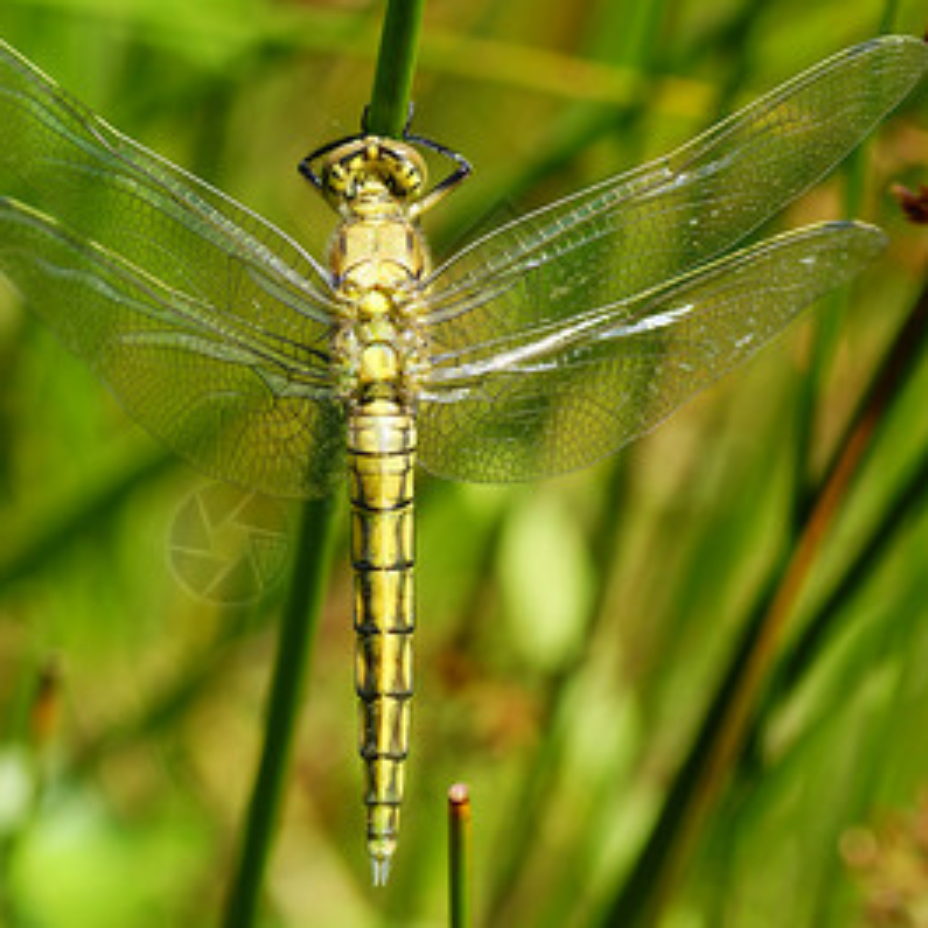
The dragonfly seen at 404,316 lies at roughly 0.152 meters from the camera.
